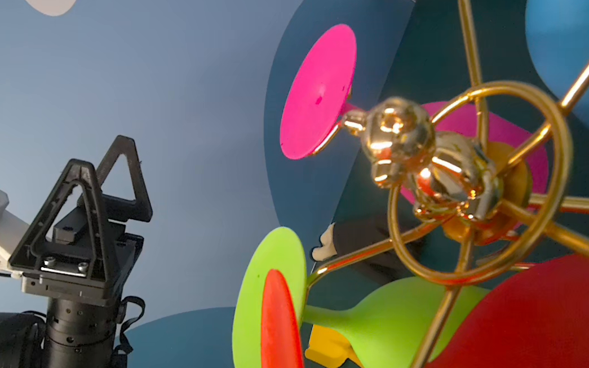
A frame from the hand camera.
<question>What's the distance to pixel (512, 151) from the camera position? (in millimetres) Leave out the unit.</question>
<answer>128</answer>
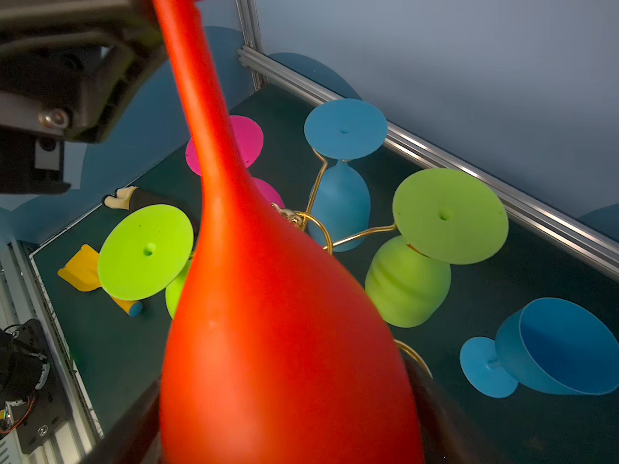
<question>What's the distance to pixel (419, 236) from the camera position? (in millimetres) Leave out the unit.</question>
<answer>208</answer>
